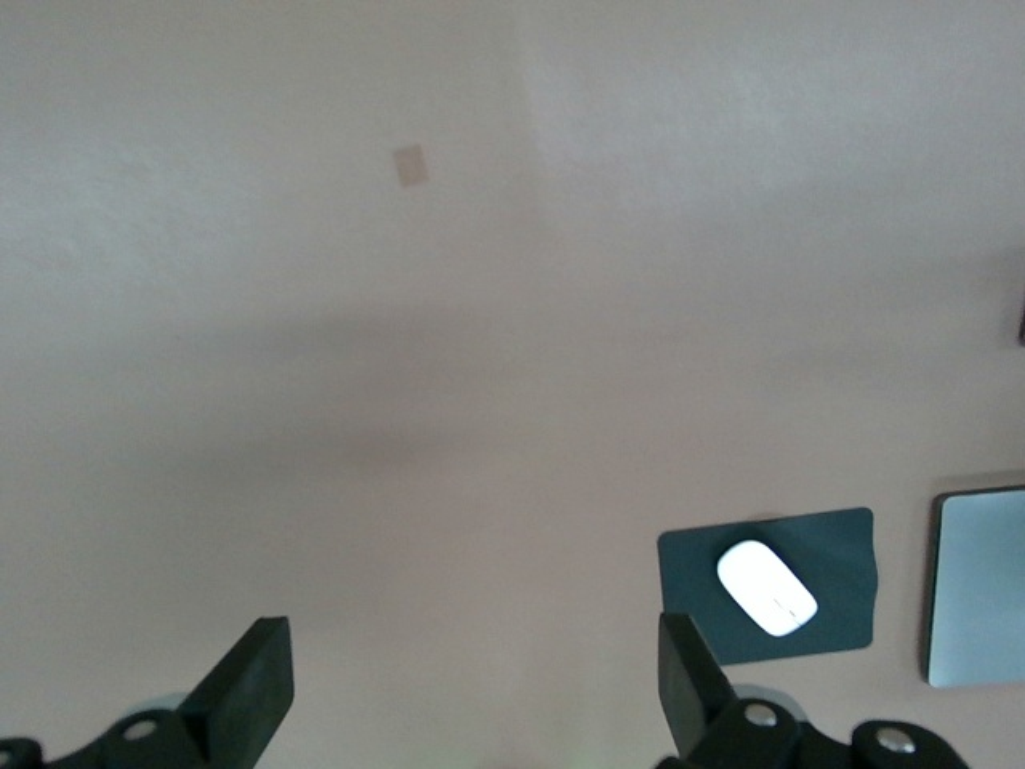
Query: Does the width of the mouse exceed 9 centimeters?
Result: no
